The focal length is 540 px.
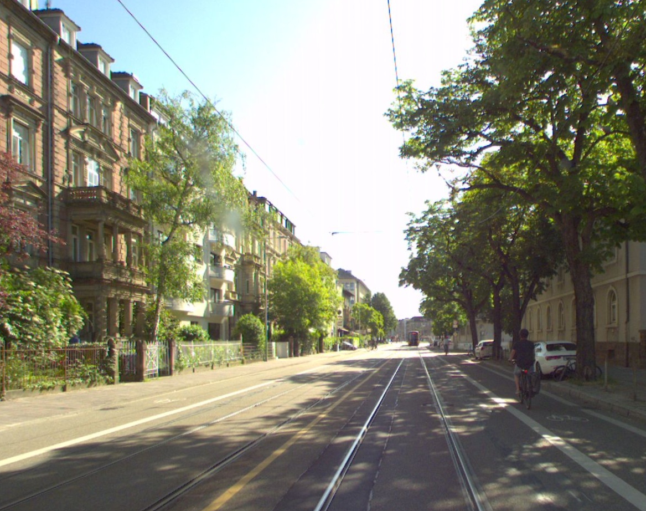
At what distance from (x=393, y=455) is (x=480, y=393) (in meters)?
8.43

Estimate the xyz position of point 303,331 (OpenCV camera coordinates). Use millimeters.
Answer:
(-1771, 7527, 52889)

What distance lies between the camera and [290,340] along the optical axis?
152 ft

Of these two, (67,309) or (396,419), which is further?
(67,309)

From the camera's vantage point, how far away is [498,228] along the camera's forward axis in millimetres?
28026

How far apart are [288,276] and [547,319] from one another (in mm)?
24540

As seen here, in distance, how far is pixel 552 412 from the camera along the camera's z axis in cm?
1071

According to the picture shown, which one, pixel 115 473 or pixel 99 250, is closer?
pixel 115 473

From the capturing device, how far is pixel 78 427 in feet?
35.0

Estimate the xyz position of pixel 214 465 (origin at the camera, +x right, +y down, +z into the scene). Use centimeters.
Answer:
(-135, 261, 661)

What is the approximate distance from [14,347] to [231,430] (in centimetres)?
1112

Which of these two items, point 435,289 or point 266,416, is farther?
point 435,289

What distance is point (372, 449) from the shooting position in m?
7.30

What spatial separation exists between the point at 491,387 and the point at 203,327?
29.8 metres

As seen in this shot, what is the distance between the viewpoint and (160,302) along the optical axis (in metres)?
28.6

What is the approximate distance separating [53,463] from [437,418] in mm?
6452

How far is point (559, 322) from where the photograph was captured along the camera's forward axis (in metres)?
33.7

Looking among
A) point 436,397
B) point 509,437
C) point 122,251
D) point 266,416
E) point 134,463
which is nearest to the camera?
point 134,463

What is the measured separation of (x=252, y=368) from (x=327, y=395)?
1594 cm

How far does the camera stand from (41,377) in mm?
16387

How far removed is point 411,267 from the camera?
4666cm

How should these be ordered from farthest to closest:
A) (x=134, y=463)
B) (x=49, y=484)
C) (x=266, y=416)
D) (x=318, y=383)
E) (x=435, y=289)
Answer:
1. (x=435, y=289)
2. (x=318, y=383)
3. (x=266, y=416)
4. (x=134, y=463)
5. (x=49, y=484)

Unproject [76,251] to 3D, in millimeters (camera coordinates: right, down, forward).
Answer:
(-11957, 26, 28251)
